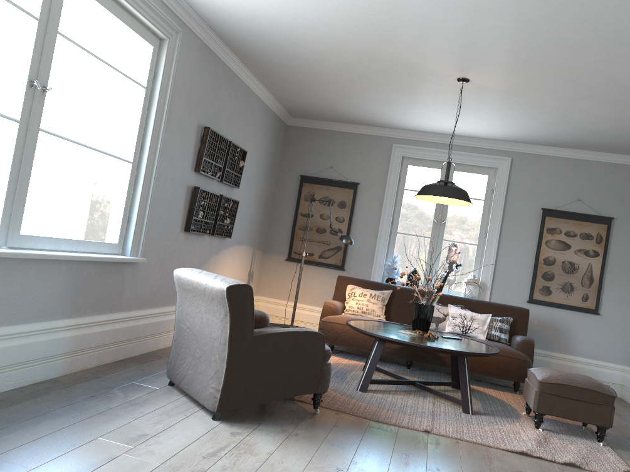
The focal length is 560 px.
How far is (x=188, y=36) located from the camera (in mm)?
4466

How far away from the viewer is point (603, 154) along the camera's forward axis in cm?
646

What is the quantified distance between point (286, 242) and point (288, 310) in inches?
34.9

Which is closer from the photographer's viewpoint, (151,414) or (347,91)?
(151,414)

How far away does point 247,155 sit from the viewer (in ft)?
20.2

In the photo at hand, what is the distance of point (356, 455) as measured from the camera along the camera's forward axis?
117 inches

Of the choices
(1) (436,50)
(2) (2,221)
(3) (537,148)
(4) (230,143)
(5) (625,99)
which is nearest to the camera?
(2) (2,221)

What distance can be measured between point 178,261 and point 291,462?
262 centimetres

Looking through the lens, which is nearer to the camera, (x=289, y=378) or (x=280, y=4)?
(x=289, y=378)

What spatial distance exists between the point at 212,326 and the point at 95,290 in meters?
1.04

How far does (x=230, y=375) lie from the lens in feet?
10.3

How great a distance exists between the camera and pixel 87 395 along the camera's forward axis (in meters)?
3.20

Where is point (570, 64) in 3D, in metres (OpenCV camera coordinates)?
(1.91, -1.28, 4.14)

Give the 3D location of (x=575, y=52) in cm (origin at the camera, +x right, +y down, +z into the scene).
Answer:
(184, -130, 393)

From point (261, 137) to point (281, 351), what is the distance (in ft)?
12.1

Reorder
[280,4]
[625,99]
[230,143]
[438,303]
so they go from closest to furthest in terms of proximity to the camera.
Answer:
1. [280,4]
2. [625,99]
3. [230,143]
4. [438,303]

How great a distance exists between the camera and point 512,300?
21.7ft

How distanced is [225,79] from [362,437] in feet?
11.5

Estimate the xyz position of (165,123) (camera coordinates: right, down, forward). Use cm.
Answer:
(-114, -87, 426)

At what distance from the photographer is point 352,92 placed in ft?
18.9

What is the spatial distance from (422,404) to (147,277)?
93.8 inches

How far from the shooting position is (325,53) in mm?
4770

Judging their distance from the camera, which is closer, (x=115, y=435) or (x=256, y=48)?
(x=115, y=435)
